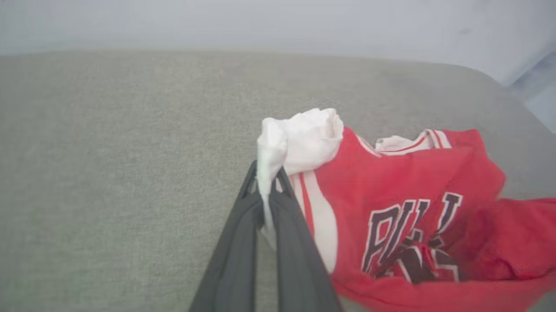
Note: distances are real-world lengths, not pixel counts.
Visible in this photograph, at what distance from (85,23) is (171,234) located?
50.9 cm

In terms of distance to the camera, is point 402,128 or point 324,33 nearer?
point 402,128

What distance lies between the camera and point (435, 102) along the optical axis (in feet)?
1.154

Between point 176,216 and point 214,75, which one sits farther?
point 214,75

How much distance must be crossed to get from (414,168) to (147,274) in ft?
0.767

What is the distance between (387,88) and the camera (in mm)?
353

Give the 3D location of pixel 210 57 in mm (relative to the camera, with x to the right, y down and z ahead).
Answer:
(-107, -148, 339)

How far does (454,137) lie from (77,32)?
711mm

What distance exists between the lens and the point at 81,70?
282 millimetres

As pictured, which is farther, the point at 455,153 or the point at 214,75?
the point at 214,75

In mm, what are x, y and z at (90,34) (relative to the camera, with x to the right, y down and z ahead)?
(-397, -247, 432)

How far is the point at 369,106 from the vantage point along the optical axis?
312 mm

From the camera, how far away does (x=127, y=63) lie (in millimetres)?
304

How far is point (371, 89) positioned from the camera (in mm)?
340

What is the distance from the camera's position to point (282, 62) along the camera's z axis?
357 millimetres

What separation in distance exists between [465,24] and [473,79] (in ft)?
0.855

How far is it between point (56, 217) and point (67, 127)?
10.5cm

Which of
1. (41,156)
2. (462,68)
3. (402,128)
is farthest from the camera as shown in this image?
(462,68)

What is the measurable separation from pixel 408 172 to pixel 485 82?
49.2 cm

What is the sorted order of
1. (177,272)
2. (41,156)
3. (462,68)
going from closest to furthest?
(177,272) → (41,156) → (462,68)

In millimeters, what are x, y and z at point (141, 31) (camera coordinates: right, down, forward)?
(-293, -257, 450)

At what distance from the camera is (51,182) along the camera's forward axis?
0.185 meters

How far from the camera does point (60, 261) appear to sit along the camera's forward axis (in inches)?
6.04
